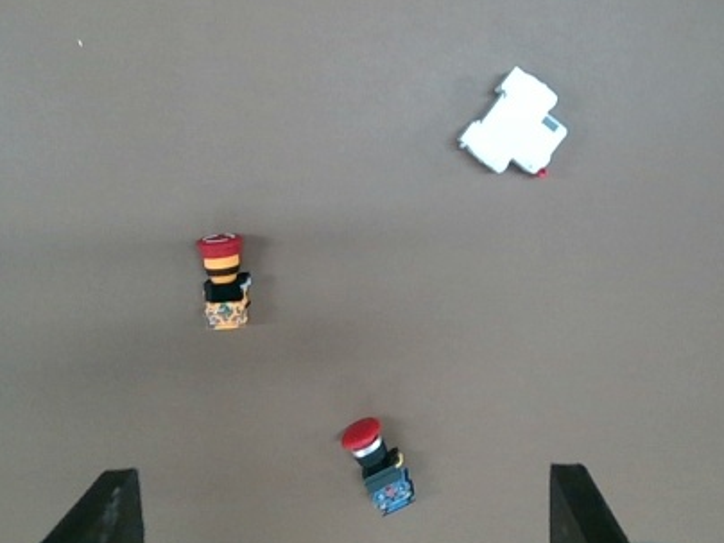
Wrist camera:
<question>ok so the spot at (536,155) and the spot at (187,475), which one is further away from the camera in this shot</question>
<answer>The spot at (187,475)</answer>
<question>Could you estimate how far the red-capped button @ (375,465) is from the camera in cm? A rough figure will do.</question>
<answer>62 cm</answer>
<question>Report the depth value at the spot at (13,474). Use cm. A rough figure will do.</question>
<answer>66 cm</answer>
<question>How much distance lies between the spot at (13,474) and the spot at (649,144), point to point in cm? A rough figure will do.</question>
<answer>64 cm</answer>
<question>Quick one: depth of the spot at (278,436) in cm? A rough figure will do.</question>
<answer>64 cm</answer>
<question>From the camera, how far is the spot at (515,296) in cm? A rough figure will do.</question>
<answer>61 cm</answer>
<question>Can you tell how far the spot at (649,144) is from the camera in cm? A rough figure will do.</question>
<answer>58 cm</answer>
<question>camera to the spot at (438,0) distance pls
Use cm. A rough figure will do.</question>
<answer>56 cm</answer>
